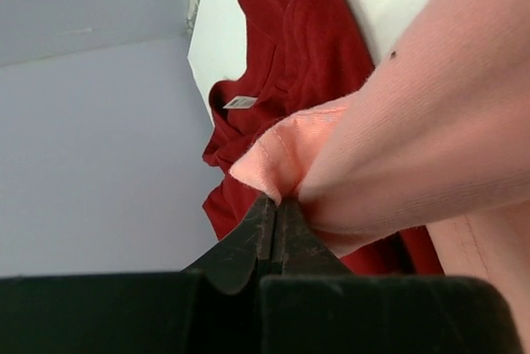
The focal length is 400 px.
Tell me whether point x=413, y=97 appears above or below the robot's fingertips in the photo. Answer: In the photo, point x=413, y=97 is above the robot's fingertips.
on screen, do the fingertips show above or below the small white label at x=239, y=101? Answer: The fingertips appear below the small white label at x=239, y=101 in the photo.
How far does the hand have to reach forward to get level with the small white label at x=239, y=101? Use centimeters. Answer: About 12.9 centimeters along the axis.
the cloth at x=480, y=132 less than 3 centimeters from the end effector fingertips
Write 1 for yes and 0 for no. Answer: 0
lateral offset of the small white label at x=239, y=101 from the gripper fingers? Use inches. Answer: Should be 1.4 inches left.
